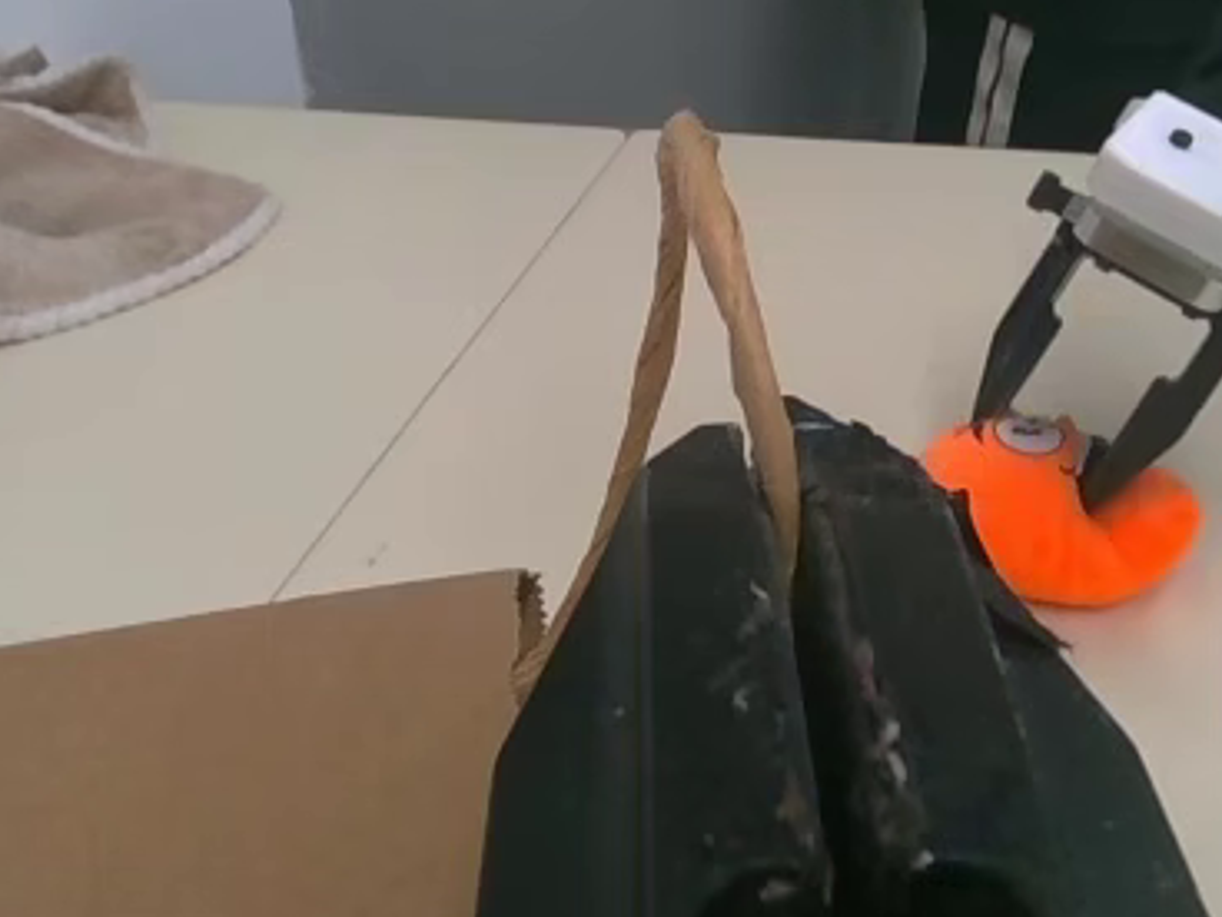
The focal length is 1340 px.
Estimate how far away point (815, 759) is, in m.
0.065
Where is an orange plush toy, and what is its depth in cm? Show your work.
Location: (1054, 553)
Edges: (931, 451), (1167, 573)
Apparent size = sqrt((1167 - 931)**2 + (573 - 451)**2) = 266 px
Real size ~ 8.1 cm
Depth = focal length * real size / apparent size = 1340 * 8.1 / 266 = 40.8 cm
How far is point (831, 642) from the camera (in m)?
0.066
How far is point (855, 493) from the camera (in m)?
0.075
